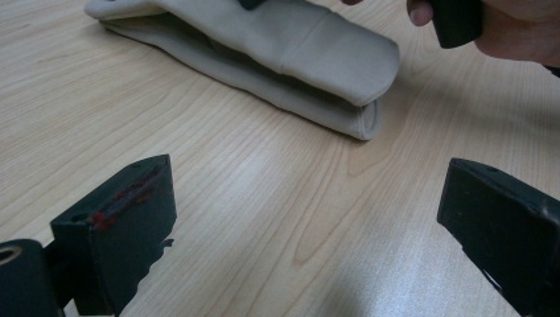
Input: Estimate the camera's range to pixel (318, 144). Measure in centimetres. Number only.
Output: 17.3
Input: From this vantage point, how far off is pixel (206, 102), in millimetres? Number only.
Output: 190
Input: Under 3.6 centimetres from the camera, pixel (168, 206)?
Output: Nope.
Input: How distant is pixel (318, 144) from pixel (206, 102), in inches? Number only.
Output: 3.1
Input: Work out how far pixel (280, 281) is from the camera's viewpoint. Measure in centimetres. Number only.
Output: 12.0
